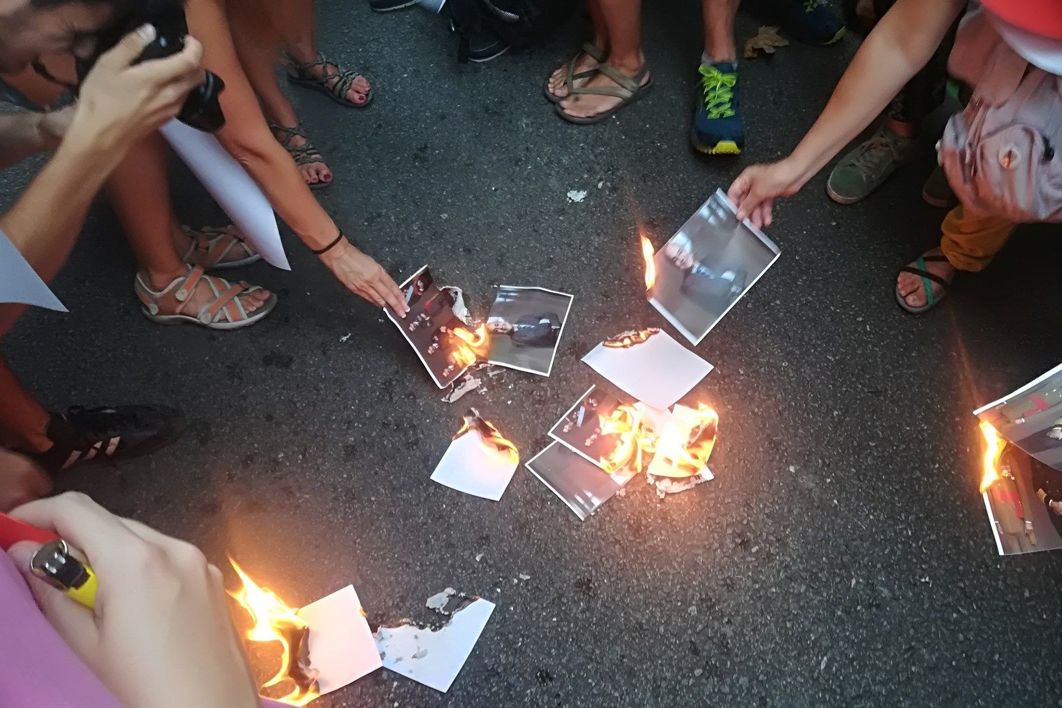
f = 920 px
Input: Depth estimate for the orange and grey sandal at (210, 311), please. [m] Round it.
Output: 1.5 m
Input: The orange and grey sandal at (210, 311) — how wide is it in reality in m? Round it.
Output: 0.1 m
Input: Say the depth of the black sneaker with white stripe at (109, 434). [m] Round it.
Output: 1.3 m
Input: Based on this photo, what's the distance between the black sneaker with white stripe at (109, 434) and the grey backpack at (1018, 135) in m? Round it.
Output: 1.3 m
